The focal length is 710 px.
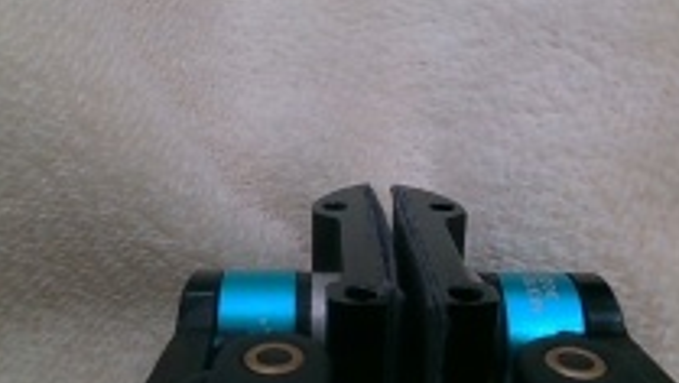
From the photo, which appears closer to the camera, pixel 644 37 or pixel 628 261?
pixel 628 261

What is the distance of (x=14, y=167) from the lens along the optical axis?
0.110 m

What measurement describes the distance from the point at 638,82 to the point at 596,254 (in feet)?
0.119

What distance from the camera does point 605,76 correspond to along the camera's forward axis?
0.411 feet

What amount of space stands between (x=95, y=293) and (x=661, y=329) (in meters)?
0.086

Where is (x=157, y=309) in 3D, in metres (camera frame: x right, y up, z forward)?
(-0.031, -0.020, 0.118)

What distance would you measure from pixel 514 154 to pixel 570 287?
3.8 cm

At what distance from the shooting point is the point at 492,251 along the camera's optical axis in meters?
0.109

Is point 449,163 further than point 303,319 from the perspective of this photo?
Yes

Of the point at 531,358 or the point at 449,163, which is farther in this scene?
the point at 449,163

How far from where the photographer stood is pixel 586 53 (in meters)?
0.130

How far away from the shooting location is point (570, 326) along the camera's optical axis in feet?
0.268

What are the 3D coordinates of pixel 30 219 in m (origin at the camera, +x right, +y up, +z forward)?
(-0.049, -0.004, 0.110)

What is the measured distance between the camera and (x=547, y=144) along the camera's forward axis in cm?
11.8

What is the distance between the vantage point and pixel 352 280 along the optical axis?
83 mm

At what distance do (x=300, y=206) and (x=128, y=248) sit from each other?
0.103 feet

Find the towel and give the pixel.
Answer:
[30,69]

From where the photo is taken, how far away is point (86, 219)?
4.43 inches
